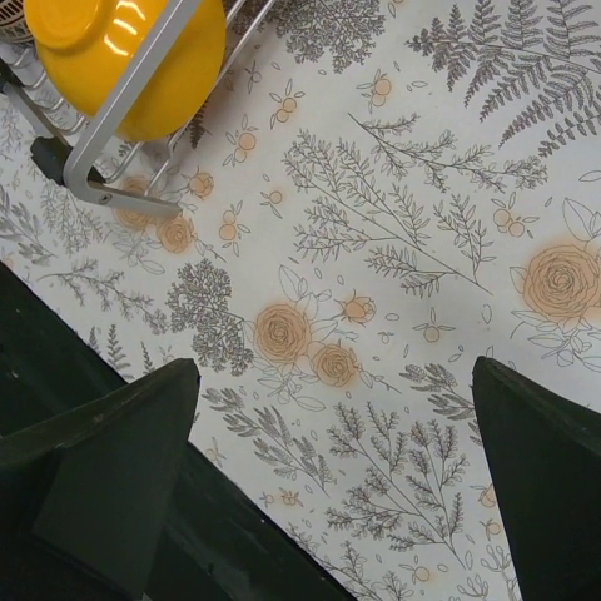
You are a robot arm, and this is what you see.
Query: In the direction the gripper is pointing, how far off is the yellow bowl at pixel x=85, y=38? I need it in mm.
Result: 168
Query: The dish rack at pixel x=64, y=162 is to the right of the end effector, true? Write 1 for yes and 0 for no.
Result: 0
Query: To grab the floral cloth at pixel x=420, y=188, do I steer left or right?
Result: right
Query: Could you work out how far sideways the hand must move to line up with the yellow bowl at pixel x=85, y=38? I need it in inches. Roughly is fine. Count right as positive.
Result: -5
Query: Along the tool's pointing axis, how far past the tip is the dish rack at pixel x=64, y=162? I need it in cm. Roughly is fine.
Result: 15
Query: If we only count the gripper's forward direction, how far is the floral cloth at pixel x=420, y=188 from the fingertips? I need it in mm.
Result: 156
